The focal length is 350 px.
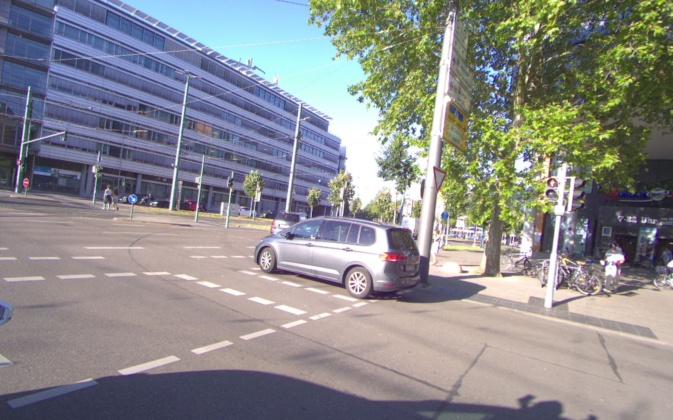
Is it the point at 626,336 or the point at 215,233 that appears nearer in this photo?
the point at 626,336

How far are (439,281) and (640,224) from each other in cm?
2810

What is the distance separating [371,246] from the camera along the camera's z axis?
7.26m

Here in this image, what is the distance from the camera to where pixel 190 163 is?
56.1m

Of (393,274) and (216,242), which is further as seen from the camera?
(216,242)

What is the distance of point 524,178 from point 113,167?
5193cm

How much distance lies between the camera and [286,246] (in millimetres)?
8527

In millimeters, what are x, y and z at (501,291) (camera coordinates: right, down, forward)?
(4905, 2076, 10375)

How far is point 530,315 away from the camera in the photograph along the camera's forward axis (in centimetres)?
801

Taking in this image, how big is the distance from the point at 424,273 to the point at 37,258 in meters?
8.20

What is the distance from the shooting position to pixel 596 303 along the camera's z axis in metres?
9.89

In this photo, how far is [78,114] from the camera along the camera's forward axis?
4377 centimetres

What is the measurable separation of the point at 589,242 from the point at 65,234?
131 ft

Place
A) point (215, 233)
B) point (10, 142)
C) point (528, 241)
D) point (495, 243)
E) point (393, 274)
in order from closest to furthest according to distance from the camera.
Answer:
point (393, 274) → point (495, 243) → point (215, 233) → point (528, 241) → point (10, 142)

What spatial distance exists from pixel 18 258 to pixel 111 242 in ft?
12.3

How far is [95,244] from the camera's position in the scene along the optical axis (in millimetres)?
9734

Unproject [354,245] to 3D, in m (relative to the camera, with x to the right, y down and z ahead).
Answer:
(0.36, 0.54, 7.51)

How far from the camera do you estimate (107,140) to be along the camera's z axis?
153 feet

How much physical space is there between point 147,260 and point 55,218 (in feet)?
36.2

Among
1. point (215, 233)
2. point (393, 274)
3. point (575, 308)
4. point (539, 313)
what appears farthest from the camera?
point (215, 233)

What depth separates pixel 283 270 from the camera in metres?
8.53

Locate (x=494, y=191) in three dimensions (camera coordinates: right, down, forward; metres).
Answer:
(5.69, -0.98, 12.60)

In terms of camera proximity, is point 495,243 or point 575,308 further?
point 495,243
